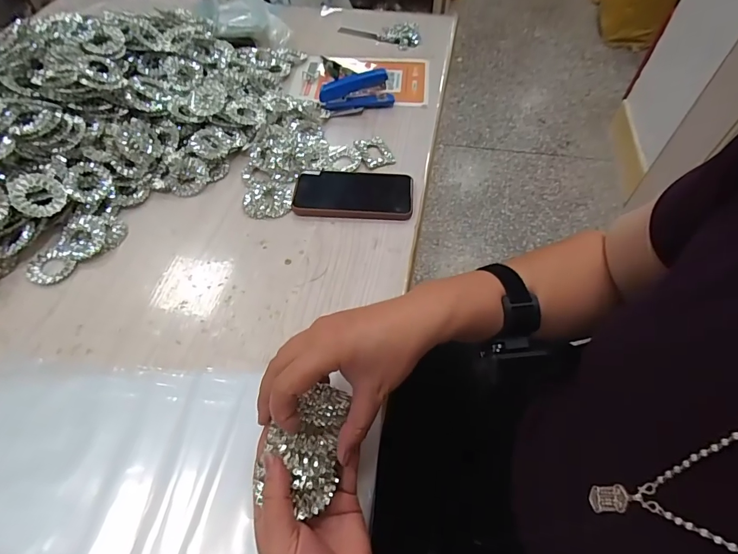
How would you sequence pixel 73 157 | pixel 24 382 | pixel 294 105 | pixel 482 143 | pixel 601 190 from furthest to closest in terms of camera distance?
1. pixel 482 143
2. pixel 601 190
3. pixel 294 105
4. pixel 73 157
5. pixel 24 382

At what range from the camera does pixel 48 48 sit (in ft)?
1.874

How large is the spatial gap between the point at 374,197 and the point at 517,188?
122.4 centimetres

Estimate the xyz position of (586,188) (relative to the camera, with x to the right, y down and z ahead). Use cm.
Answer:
(84.0, -34.1, 158.2)

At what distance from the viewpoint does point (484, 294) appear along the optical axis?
0.352 metres

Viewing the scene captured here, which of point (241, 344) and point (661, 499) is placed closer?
point (661, 499)

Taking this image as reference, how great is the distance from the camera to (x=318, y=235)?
52.1 cm

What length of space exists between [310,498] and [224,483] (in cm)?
10.8

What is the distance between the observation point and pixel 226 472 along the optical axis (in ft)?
1.221

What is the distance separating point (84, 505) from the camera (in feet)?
1.197

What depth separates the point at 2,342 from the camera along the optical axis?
1.452ft

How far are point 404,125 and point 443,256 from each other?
82.9 centimetres

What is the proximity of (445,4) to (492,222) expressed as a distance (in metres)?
1.636

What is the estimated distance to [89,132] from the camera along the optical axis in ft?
1.796

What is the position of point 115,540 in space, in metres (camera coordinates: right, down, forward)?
(-0.216, 0.224, 0.349)

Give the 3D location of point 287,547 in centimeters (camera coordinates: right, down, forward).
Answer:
(-5.5, 18.3, 27.7)

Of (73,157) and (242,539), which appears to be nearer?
(242,539)

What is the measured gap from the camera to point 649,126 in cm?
150.8

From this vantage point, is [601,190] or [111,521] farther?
[601,190]

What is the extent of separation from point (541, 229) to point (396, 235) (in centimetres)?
112.7

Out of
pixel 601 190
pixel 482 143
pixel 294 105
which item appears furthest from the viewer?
pixel 482 143

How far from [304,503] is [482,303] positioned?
209mm

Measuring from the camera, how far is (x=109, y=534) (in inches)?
13.87
